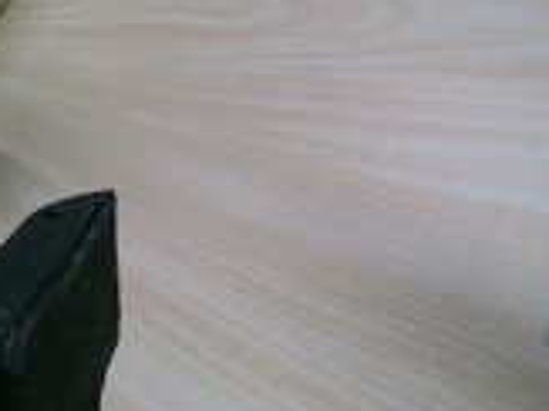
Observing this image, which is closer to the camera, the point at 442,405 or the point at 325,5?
the point at 442,405

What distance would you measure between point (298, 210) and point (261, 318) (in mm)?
30

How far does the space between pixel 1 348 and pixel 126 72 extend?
228mm

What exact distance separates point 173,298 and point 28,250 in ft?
0.426

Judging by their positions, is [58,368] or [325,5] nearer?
[58,368]

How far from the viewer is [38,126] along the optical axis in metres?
0.306

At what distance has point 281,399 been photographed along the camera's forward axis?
0.566ft

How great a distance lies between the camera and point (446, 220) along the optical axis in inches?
6.57

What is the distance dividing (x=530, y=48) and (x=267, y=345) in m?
0.095

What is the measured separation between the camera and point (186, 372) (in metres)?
0.194

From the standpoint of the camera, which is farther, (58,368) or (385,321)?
(385,321)

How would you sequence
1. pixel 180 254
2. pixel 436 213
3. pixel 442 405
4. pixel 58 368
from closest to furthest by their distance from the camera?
pixel 58 368 → pixel 442 405 → pixel 436 213 → pixel 180 254

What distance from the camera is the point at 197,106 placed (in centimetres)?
24.4

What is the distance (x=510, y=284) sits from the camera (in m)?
0.151

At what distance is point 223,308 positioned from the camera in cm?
19.6

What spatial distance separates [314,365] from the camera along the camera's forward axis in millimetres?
171

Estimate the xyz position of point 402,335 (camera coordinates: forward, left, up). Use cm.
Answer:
(16.1, -2.8, -2.8)

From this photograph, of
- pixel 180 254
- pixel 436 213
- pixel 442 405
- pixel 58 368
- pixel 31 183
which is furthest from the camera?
pixel 31 183

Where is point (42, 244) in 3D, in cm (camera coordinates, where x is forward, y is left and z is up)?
(8.3, 2.6, -0.4)

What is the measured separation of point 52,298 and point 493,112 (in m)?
0.126

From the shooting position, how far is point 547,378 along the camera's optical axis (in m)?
0.138

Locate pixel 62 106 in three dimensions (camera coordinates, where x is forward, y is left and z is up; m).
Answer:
(0.302, 0.088, 0.041)
